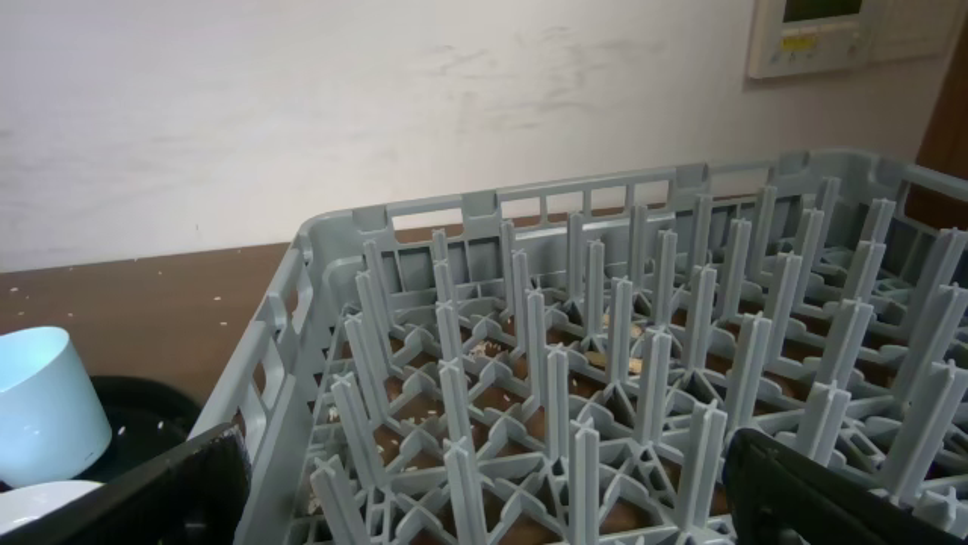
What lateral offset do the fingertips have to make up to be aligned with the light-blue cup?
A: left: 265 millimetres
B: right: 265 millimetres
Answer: A: left: 265 millimetres
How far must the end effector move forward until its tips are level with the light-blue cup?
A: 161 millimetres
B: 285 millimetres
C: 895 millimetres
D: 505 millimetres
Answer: A: 161 millimetres
